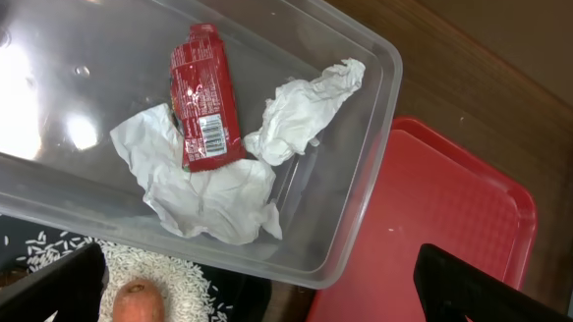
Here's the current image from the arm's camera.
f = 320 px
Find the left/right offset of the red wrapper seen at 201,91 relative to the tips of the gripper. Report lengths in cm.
4.7 centimeters left.
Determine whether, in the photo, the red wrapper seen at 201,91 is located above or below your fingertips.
Above.
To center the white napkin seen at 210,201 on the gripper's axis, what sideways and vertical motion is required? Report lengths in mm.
42 millimeters left / 83 millimeters down.
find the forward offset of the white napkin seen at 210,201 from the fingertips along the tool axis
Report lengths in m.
~0.144 meters.
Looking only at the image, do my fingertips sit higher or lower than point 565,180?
Lower.
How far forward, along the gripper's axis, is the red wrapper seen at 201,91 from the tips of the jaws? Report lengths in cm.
~17.3 centimeters.
